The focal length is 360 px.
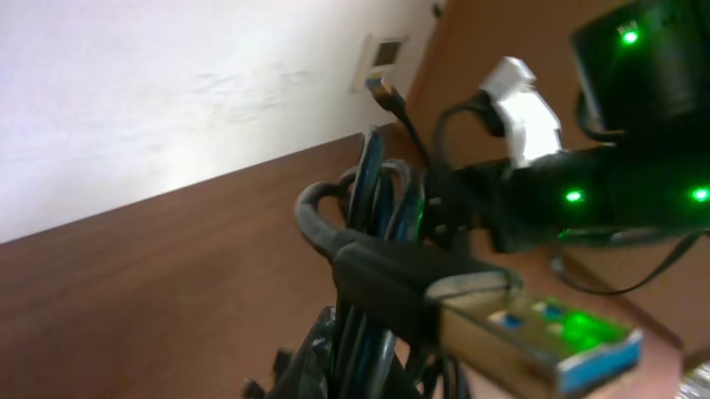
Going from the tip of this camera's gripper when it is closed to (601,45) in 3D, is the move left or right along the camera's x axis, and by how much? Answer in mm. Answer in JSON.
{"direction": "right", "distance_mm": 126}

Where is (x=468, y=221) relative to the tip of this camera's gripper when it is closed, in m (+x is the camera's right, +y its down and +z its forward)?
(0.082, -0.019, 0.163)

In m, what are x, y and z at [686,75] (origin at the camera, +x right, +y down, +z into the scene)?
(0.158, -0.059, 0.170)

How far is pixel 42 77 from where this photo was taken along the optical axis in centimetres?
38.6

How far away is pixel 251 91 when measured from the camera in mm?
599

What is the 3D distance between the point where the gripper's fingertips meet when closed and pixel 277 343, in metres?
0.427

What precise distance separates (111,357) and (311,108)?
0.526m

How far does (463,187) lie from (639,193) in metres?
0.101

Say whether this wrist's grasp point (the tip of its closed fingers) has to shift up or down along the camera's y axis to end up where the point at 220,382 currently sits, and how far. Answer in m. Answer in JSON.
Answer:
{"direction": "down", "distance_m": 0.183}

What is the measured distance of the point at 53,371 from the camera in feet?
1.268

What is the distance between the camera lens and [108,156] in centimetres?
49.4

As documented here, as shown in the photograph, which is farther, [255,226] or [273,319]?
[255,226]

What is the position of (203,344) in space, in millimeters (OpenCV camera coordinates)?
(-192, 181, 451)

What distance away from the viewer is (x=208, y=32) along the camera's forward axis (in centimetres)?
48.3

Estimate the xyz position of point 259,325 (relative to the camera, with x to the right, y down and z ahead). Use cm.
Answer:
(-13.2, 17.0, 48.9)

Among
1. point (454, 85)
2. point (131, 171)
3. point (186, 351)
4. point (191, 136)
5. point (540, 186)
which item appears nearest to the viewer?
point (540, 186)

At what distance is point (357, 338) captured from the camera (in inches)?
3.04

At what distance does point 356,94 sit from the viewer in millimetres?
809

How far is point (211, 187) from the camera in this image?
646 millimetres

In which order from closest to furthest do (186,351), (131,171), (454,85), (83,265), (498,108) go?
(498,108) → (186,351) → (83,265) → (131,171) → (454,85)

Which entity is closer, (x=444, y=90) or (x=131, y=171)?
(x=131, y=171)

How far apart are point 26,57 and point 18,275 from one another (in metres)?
0.267

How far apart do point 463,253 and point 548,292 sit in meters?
0.554

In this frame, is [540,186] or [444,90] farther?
[444,90]

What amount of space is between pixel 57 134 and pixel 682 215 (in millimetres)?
593

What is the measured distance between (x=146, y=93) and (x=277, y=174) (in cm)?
28.9

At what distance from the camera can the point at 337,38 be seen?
658 millimetres
